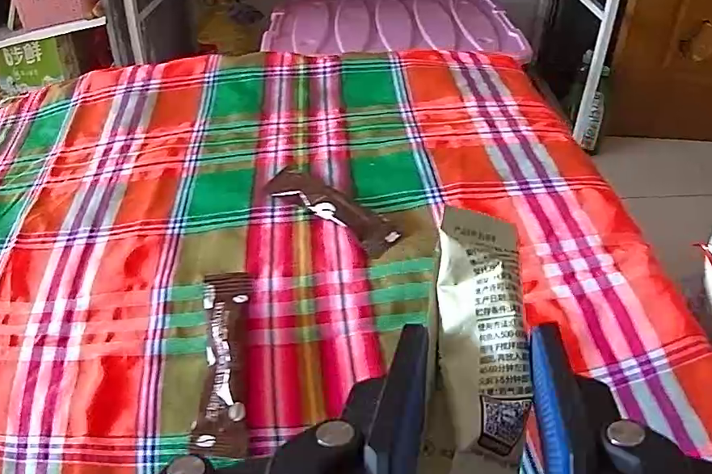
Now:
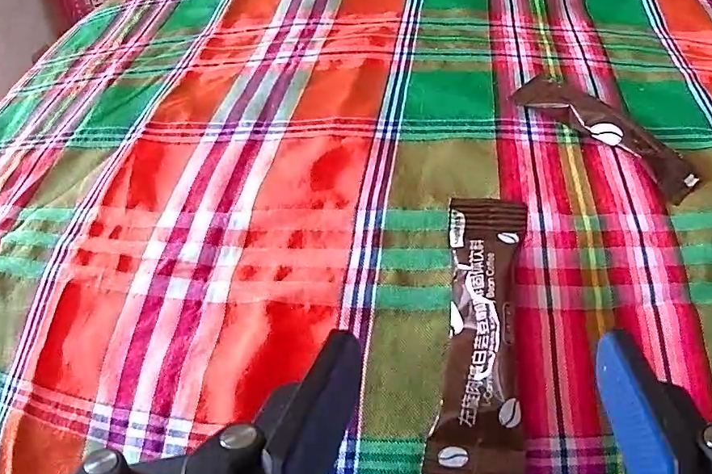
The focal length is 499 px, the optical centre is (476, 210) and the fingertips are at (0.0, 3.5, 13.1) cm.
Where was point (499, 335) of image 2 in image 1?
[230, 364]
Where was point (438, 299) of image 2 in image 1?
[201, 344]
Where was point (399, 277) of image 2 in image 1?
[179, 332]
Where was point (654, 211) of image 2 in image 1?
[356, 266]
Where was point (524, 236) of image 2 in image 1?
[255, 296]
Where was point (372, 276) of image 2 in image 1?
[163, 333]
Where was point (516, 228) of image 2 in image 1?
[245, 292]
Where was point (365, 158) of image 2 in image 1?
[159, 251]
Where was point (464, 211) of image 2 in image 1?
[213, 283]
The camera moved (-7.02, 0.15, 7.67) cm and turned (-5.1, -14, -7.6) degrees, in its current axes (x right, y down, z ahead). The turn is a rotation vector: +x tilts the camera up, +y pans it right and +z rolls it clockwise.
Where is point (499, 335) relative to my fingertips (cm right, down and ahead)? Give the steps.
Match in image 1: (230, 364)
Lens distortion: too large to triangulate
Depth: about 13.8 cm
Right of the camera = (x - centre x) * depth / focal length = (499 - 476) * 13.8 / 499 = 0.6 cm
Down from the camera = (y - centre y) * depth / focal length = (335 - 210) * 13.8 / 499 = 3.5 cm
Offset = (right, down, depth) - fingertips = (0.6, 3.5, 13.8) - (0.0, 3.5, 13.1) = (0.6, 0.0, 0.7) cm
Would the fingertips close on that exact spot? maybe
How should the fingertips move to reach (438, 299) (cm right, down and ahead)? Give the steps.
Match in image 1: (201, 344)
Lens distortion: too large to triangulate
Depth: about 15.8 cm
Right of the camera = (x - centre x) * depth / focal length = (438 - 476) * 15.8 / 499 = -1.2 cm
Down from the camera = (y - centre y) * depth / focal length = (299 - 210) * 15.8 / 499 = 2.8 cm
Offset = (right, down, depth) - fingertips = (-1.2, 2.8, 15.8) - (0.0, 3.5, 13.1) = (-1.2, -0.7, 2.7) cm
Would the fingertips close on that exact spot? no
